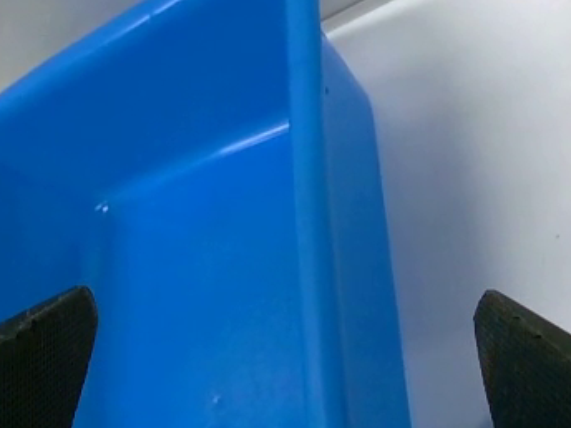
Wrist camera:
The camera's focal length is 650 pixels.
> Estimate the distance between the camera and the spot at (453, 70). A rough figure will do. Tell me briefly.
About 19 inches.
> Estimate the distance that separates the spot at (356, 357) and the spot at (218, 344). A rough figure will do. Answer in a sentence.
I get 8 inches.
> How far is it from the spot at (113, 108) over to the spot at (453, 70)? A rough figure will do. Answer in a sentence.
It's about 11 inches.
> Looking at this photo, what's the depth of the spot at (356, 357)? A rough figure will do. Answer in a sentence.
I'd say 13 inches.
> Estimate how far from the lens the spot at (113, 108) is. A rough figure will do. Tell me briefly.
Approximately 21 inches.
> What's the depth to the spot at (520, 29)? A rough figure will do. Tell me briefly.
About 18 inches from the camera.
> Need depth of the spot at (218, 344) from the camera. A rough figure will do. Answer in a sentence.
That's 20 inches.
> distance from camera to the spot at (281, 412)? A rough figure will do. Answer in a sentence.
It's roughly 18 inches from the lens.
